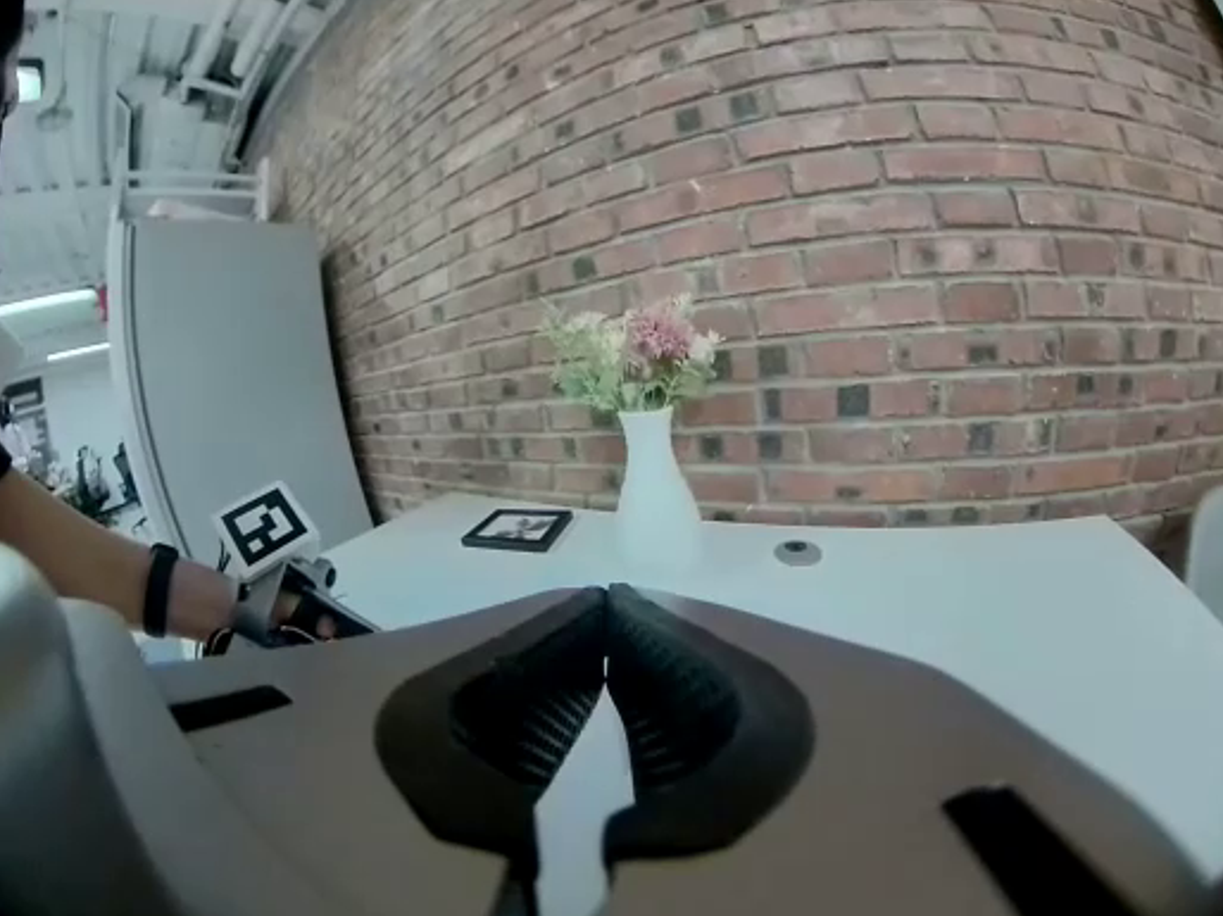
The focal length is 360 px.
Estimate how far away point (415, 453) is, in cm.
88.8
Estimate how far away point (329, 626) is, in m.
0.201
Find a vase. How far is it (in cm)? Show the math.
Position in the image: (655, 517)
Opposite edges: (621, 494), (687, 488)
Size in the image = sqrt((687 - 621)**2 + (494 - 488)**2) = 66 px
True size ~ 7.5 cm
Distance from the camera = focal length * true size / size in the image = 360 * 7.5 / 66 = 40.9 cm
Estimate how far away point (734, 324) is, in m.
0.476
